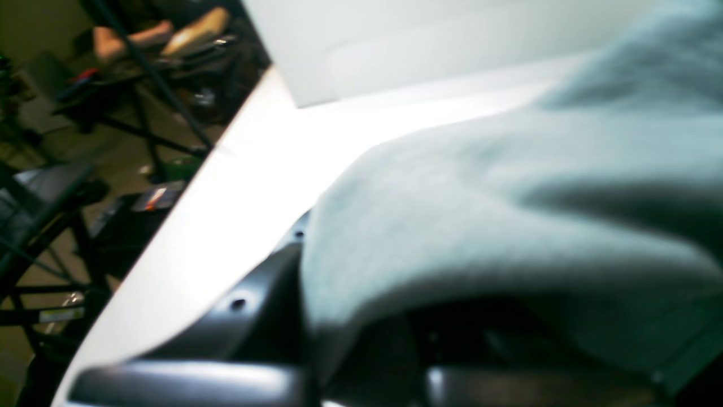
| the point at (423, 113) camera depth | 523mm |
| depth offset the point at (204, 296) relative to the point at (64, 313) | -159mm |
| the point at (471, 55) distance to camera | 542mm |
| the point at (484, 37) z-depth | 516mm |
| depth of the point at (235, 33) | 840mm |
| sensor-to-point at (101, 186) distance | 660mm |
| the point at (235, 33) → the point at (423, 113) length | 643mm |
